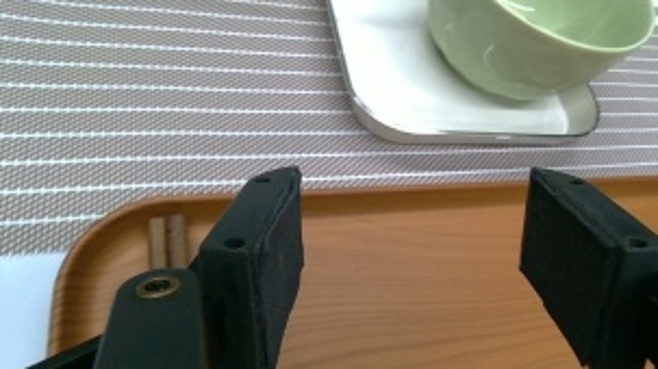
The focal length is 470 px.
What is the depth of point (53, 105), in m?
0.189
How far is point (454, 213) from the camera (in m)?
0.218
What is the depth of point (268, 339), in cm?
8.1
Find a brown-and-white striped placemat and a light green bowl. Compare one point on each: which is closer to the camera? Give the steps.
Brown-and-white striped placemat: pixel (166, 90), depth ≈ 20.9 cm
Light green bowl: pixel (541, 5), depth ≈ 29.1 cm
Compare the depths: 20.9 < 29.1
Closer: brown-and-white striped placemat
